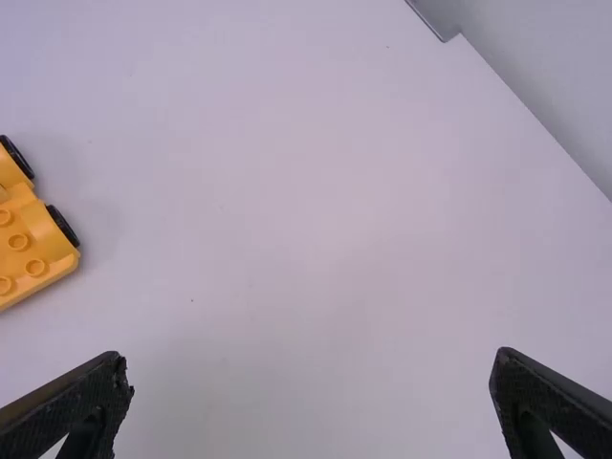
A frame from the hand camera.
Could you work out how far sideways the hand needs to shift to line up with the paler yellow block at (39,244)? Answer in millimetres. Left: 137 millimetres
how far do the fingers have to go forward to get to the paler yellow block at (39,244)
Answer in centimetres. 9.6 centimetres
